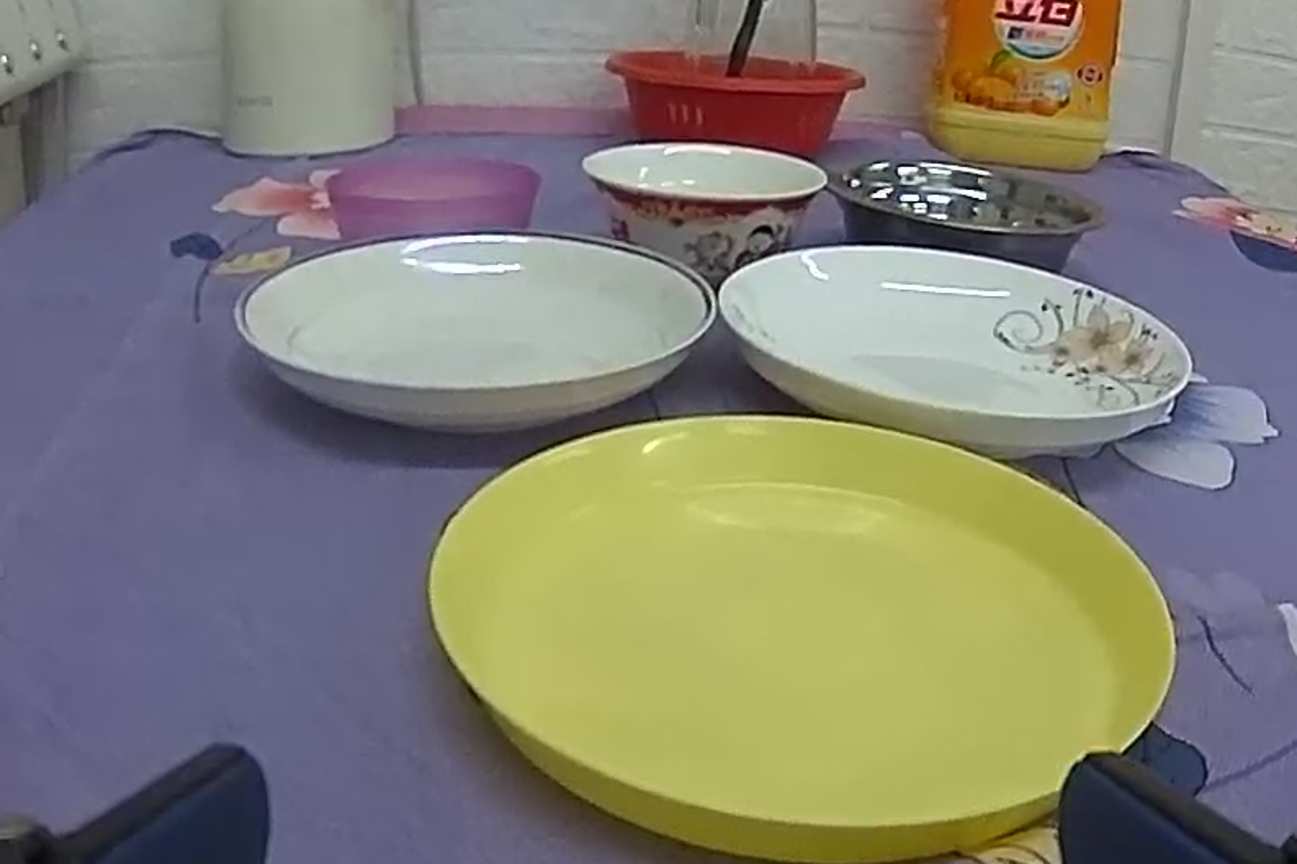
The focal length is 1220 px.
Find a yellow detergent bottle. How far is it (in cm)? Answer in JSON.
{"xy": [1031, 17], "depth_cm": 84.3}
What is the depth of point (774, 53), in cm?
79.4
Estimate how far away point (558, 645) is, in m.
0.290
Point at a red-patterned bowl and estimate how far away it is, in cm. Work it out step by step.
Position in the image: (704, 203)
Opposite edges: (601, 191), (795, 227)
Size in the image = sqrt((795 - 601)^2 + (227 - 191)^2) = 197 px
Real size ≈ 8.6 cm
Depth = focal length * real size / size in the image = 1220 * 8.6 / 197 = 53.3 cm
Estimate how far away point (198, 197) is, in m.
0.676
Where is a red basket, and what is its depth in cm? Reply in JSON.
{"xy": [735, 97], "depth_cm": 77.3}
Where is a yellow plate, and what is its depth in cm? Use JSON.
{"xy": [797, 629], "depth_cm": 30.3}
